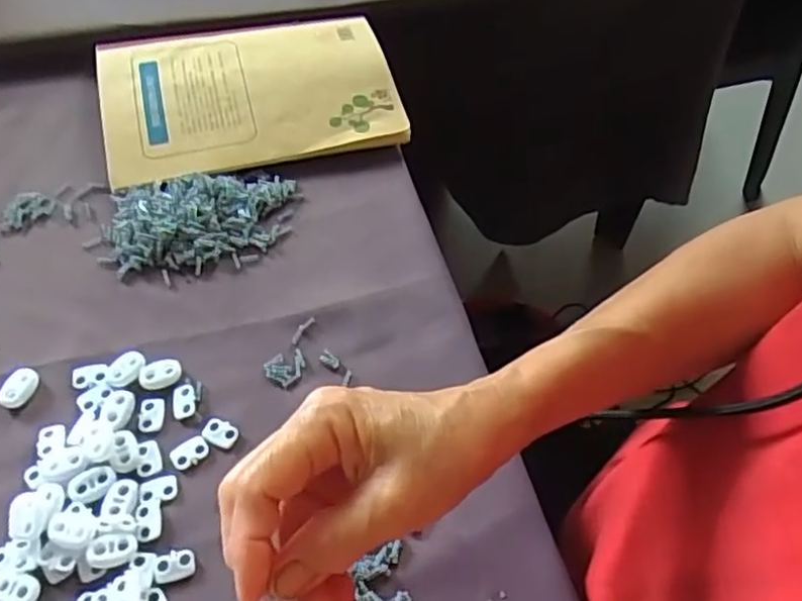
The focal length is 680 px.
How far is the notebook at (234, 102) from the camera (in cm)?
50.0
